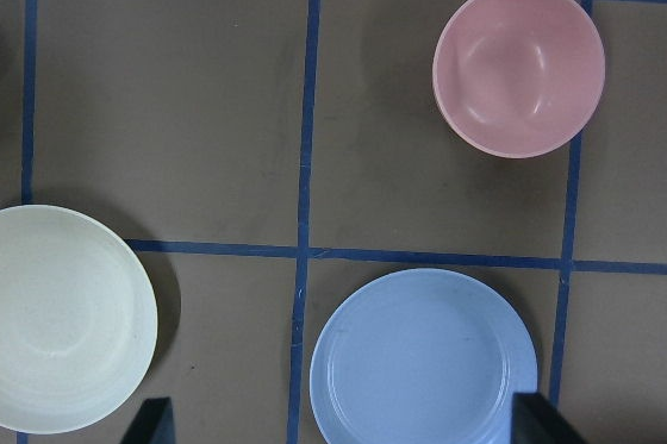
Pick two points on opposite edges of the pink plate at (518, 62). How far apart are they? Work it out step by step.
Physical span ≈ 13.3 cm
Edges: (434, 70), (604, 70)
Span in pixels = 604 − 434 = 170 px
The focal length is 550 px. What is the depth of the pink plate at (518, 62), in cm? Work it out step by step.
Depth = focal length × physical span ÷ span in pixels = 550 × 13.3 ÷ 170 = 43.0 cm
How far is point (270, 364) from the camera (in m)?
0.50
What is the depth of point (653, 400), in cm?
50.7
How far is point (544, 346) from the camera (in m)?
0.50
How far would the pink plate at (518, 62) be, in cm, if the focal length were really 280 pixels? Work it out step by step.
Depth = focal length × physical span ÷ span in pixels = 280 × 13.3 ÷ 170 = 21.9 cm
